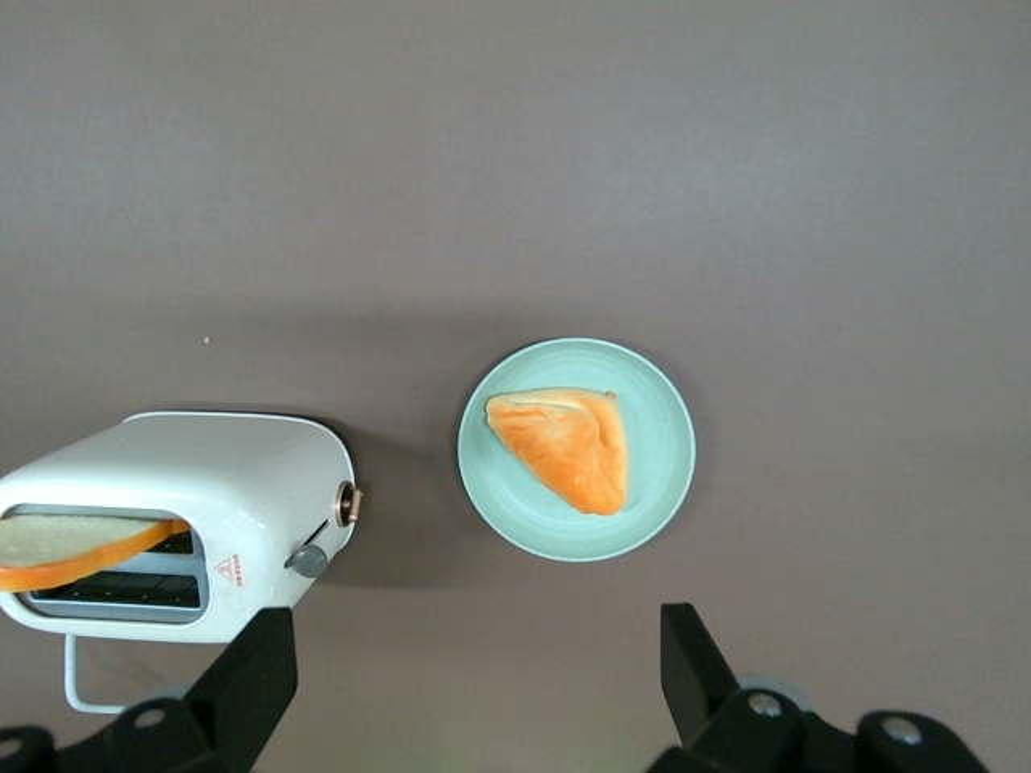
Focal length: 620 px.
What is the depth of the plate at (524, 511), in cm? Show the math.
Actual span ≈ 20.4 cm
Edges: (458, 450), (695, 450)
Apparent span = 695 - 458 = 237 px
Depth = focal length · actual span / apparent span = 620 · 20.4 / 237 = 53.4 cm
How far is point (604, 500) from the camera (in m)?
0.527
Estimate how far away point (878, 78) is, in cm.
47.0
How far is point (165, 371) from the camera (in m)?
0.569
